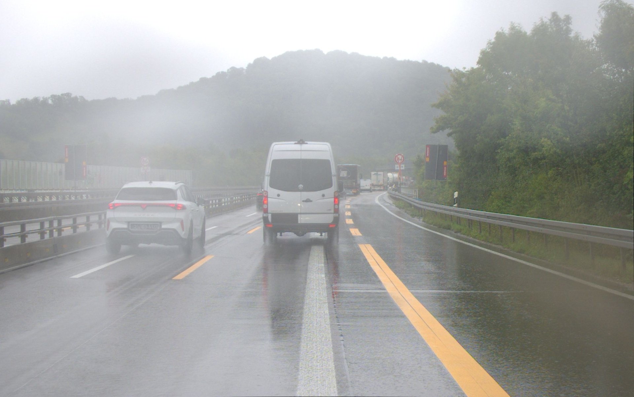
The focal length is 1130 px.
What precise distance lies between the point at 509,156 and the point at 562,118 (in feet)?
30.1

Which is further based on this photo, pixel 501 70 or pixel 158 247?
pixel 501 70

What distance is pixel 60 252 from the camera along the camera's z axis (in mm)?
22752

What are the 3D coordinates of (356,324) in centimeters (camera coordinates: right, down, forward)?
(104, 320, 2810)

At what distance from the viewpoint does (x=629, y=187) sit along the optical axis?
105 ft

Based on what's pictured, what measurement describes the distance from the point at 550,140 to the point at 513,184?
8.64 m

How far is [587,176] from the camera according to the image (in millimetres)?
38767

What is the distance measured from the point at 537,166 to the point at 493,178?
1255 cm

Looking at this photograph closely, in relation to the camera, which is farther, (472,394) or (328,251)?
(328,251)

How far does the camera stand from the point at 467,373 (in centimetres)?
929

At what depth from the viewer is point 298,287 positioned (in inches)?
1106

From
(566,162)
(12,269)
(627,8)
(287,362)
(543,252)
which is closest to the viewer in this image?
(12,269)

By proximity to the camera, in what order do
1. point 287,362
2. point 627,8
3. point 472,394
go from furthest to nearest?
point 627,8 > point 287,362 > point 472,394

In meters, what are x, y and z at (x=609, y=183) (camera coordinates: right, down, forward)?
(9.05, -0.33, 34.81)

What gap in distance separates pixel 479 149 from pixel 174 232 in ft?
133

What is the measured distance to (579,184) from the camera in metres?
39.5

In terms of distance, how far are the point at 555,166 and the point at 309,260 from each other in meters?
20.6

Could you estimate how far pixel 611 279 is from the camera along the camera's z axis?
1924 cm

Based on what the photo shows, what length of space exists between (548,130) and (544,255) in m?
22.2

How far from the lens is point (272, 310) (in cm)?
2814

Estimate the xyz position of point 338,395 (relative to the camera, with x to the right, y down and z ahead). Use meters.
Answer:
(0.18, 1.47, 8.32)

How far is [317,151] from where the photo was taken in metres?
28.2

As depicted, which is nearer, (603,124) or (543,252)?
(543,252)
